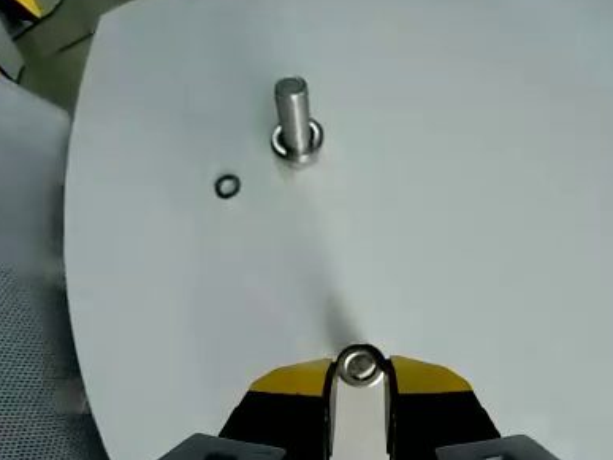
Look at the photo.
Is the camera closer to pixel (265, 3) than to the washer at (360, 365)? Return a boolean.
false

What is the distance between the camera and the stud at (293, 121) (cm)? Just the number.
19.4

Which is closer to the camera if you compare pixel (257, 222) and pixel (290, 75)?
pixel (257, 222)

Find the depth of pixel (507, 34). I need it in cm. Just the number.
28.8

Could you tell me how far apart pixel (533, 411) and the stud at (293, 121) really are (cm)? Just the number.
24.5

